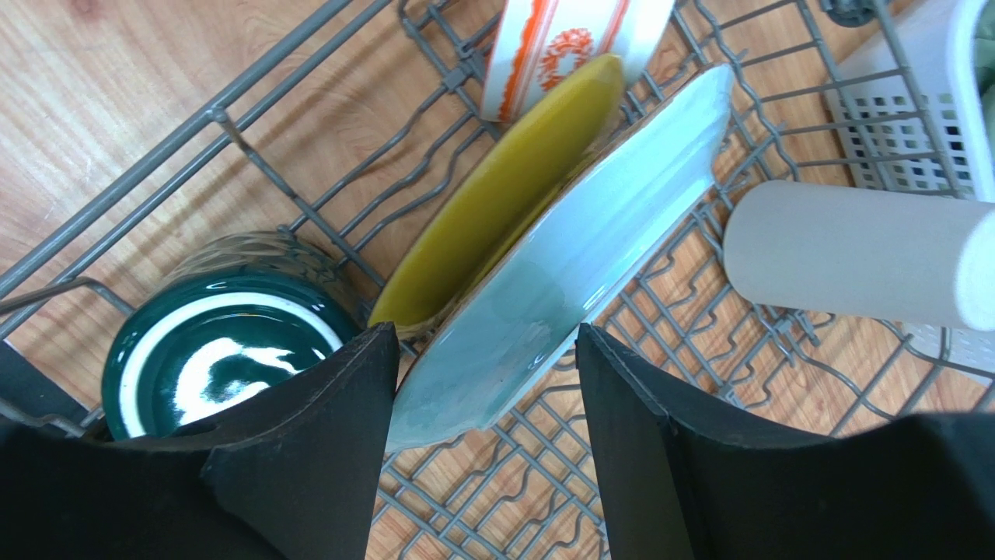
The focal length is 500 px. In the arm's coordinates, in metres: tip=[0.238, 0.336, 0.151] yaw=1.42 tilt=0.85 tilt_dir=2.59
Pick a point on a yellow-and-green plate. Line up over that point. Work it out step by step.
Yellow-and-green plate: at (502, 192)
Spot straight below the gripper: (452, 316)
Offset right in the picture ≈ 0.008 m
Offset up in the picture ≈ 0.043 m
Picture right, in the arm's axes = (cos(yaw), sin(yaw)) = (cos(1.42), sin(1.42)) = (0.150, 0.989)
Picture up, in the arm's axes = (-sin(yaw), cos(yaw)) = (-0.989, 0.150)
Move = offset right · picture right + offset up · picture up = 0.008 · (0.150, 0.989) + 0.043 · (-0.989, 0.150) = (-0.041, 0.014) m
New position = tip + move = (0.238, 0.336) + (-0.041, 0.014) = (0.197, 0.350) m
Length of the move = √((-0.041)² + 0.014²) = 0.043 m
Lined up to begin with (within 0.02 m)? 0.043 ≥ 0.02, so no
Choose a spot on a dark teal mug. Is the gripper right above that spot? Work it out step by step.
Dark teal mug: at (222, 350)
Spot straight below the gripper: (452, 316)
Offset right in the picture ≈ -0.074 m
Offset up in the picture ≈ -0.006 m
Picture right, in the arm's axes = (cos(yaw), sin(yaw)) = (cos(1.42), sin(1.42)) = (0.150, 0.989)
Picture up, in the arm's axes = (-sin(yaw), cos(yaw)) = (-0.989, 0.150)
Move = offset right · picture right + offset up · picture up = -0.074 · (0.150, 0.989) + (-0.006) · (-0.989, 0.150) = (-0.005, -0.074) m
New position = tip + move = (0.238, 0.336) + (-0.005, -0.074) = (0.233, 0.262) m
Length of the move = √((-0.005)² + (-0.074)²) = 0.074 m
Lined up (within 0.02 m)? 0.074 ≥ 0.02, so no
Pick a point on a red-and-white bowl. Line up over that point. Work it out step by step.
Red-and-white bowl: at (562, 41)
Spot straight below the gripper: (452, 316)
Offset right in the picture ≈ 0.042 m
Offset up in the picture ≈ 0.097 m
Picture right, in the arm's axes = (cos(yaw), sin(yaw)) = (cos(1.42), sin(1.42)) = (0.150, 0.989)
Picture up, in the arm's axes = (-sin(yaw), cos(yaw)) = (-0.989, 0.150)
Move = offset right · picture right + offset up · picture up = 0.042 · (0.150, 0.989) + 0.097 · (-0.989, 0.150) = (-0.090, 0.056) m
New position = tip + move = (0.238, 0.336) + (-0.090, 0.056) = (0.148, 0.392) m
Length of the move = √((-0.090)² + 0.056²) = 0.106 m
Lined up to begin with (within 0.02 m)? 0.106 ≥ 0.02, so no
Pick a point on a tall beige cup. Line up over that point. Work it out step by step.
Tall beige cup: at (853, 251)
Spot straight below the gripper: (452, 316)
Offset right in the picture ≈ 0.224 m
Offset up in the picture ≈ 0.016 m
Picture right, in the arm's axes = (cos(yaw), sin(yaw)) = (cos(1.42), sin(1.42)) = (0.150, 0.989)
Picture up, in the arm's axes = (-sin(yaw), cos(yaw)) = (-0.989, 0.150)
Move = offset right · picture right + offset up · picture up = 0.224 · (0.150, 0.989) + 0.016 · (-0.989, 0.150) = (0.018, 0.224) m
New position = tip + move = (0.238, 0.336) + (0.018, 0.224) = (0.256, 0.560) m
Length of the move = √(0.018² + 0.224²) = 0.225 m
Lined up to begin with (within 0.02 m)? 0.225 ≥ 0.02, so no
